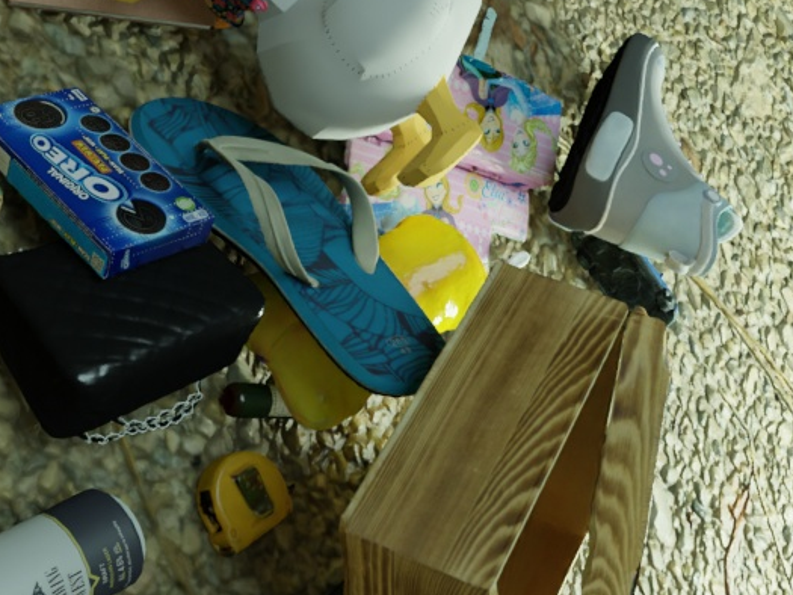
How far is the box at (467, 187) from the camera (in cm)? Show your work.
Edges: (344, 143), (528, 221)
True size across the line of sight ≈ 15.9 cm
Size in the image = √((528 - 344)² + (221 - 143)²) = 200 px
Focal length ≈ 1390 px
Depth = focal length × true size / size in the image = 1390 × 15.9 / 200 = 110.5 cm
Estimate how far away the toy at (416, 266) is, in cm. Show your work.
Edges: (250, 351), (486, 264)
True size across the line of sight ≈ 17.9 cm
Size in the image = √((486 - 250)² + (351 - 264)²) = 252 px
Depth = focal length × true size / size in the image = 1390 × 17.9 / 252 = 98.7 cm
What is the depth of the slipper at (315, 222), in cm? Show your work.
Edges: (154, 100), (419, 387)
True size across the line of sight ≈ 25.9 cm
Size in the image = √((419 - 154)² + (387 - 100)²) = 391 px
Depth = focal length × true size / size in the image = 1390 × 25.9 / 391 = 92.1 cm
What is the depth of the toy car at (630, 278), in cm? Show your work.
Edges: (573, 253), (675, 300)
True size across the line of sight ≈ 9.9 cm
Size in the image = √((675 - 573)² + (300 - 253)²) = 112 px
Depth = focal length × true size / size in the image = 1390 × 9.9 / 112 = 122.9 cm
